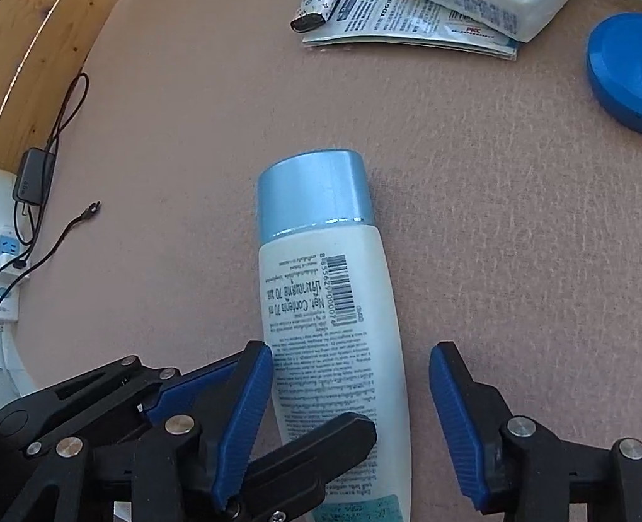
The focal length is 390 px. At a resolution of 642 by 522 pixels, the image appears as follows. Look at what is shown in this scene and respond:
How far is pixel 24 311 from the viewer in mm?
372

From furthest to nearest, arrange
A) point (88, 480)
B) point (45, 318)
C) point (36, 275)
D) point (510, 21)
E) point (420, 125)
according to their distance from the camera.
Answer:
point (36, 275)
point (45, 318)
point (420, 125)
point (510, 21)
point (88, 480)

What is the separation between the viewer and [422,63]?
14.6 centimetres

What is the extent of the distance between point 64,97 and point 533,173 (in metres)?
0.567

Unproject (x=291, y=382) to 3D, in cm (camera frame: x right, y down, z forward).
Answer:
(-1.0, 4.0, 12.3)

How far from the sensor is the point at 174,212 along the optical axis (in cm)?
21.7

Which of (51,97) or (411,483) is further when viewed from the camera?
(51,97)

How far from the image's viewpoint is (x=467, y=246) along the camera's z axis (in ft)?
0.411

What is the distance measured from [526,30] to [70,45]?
571 mm

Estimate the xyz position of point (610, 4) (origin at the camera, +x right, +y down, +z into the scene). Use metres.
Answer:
(0.119, -0.107, 0.101)

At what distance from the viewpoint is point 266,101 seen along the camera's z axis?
0.192 m

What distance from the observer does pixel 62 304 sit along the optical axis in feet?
0.981

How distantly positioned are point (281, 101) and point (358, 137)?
55 millimetres

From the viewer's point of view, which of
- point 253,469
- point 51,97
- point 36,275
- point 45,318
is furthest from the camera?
point 51,97

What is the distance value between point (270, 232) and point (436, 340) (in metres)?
0.068

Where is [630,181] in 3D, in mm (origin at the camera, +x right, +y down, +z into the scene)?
(101, -26, 96)

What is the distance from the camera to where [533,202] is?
11.5cm

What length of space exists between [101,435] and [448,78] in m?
0.187

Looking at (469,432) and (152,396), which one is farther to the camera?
(152,396)

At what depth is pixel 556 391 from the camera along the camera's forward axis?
0.101m

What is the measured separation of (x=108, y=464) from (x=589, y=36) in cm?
20.6

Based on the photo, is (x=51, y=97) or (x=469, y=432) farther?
(x=51, y=97)

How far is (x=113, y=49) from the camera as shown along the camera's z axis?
14.44 inches
